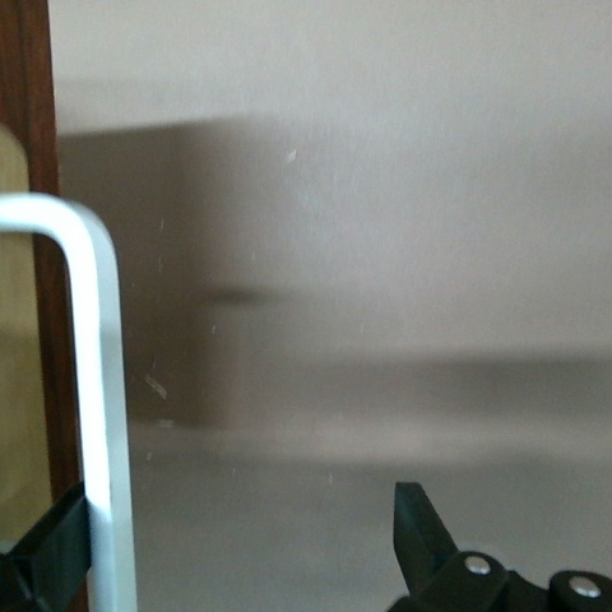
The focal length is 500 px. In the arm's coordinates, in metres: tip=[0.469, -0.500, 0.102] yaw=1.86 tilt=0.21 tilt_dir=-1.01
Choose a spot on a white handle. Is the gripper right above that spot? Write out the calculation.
White handle: at (101, 408)
Where the gripper would land: (305, 394)
Gap right in the image ≈ -0.030 m
Gap up in the image ≈ 0.042 m, after correcting for the viewing angle (in raw pixels, the point is below the landing spot)
Image right, in the arm's axes = (cos(yaw), sin(yaw)) = (cos(1.86), sin(1.86)) = (-0.285, 0.958)
Image up, in the arm's axes = (-sin(yaw), cos(yaw)) = (-0.958, -0.285)
Move = gap right × image right + gap up × image up = -0.030 × (-0.285, 0.958) + 0.042 × (-0.958, -0.285) = (-0.032, -0.041) m
Target = tip + move = (0.469, -0.500) + (-0.032, -0.041) = (0.437, -0.541) m
Distance to move = √((-0.032)² + (-0.041)²) = 0.052 m
Lined up (within 0.02 m)? 0.052 ≥ 0.02, so no
